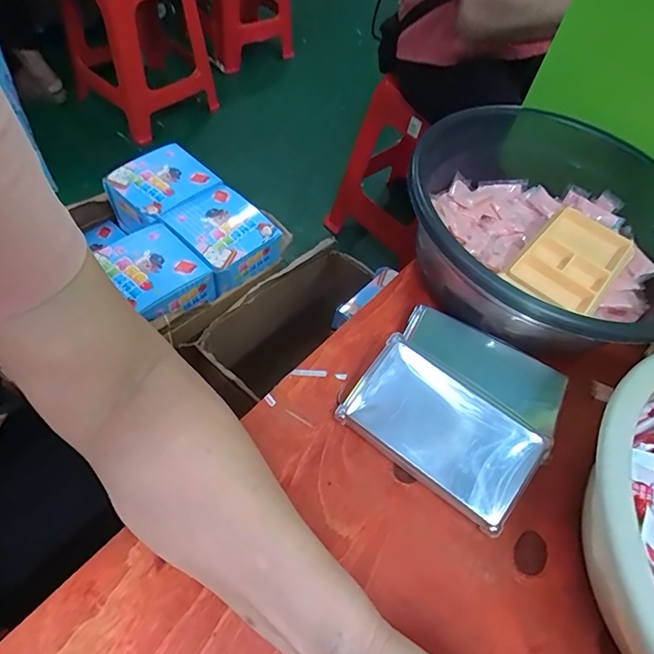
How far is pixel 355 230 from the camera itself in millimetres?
1439

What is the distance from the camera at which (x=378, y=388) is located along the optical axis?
0.345 meters

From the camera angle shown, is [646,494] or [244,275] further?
[244,275]

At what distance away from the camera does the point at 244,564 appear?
232mm

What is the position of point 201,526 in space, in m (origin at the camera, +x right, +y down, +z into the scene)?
(-0.069, 0.109, 0.243)

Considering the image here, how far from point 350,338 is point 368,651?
0.233 metres

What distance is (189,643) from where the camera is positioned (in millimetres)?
261

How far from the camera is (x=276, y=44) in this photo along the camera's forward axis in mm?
1863

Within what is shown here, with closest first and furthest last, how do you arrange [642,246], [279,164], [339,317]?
1. [642,246]
2. [339,317]
3. [279,164]

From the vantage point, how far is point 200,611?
26.9 cm

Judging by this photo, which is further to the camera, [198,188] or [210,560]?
[198,188]

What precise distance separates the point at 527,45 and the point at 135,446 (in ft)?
2.644

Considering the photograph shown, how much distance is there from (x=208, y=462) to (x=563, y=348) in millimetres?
299

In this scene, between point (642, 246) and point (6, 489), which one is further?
point (6, 489)

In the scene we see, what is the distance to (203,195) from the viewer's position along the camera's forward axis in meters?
0.833

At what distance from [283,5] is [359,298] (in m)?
1.580

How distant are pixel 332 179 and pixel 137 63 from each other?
77.8 centimetres

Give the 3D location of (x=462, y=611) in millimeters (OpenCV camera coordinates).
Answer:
(88, 184, 289)

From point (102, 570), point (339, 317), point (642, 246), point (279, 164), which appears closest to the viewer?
point (102, 570)

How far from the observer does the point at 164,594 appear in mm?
272

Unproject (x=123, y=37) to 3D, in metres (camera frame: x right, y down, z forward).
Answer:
(-0.588, -0.838, 1.287)

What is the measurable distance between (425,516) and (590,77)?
0.616 m

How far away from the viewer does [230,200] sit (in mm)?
826
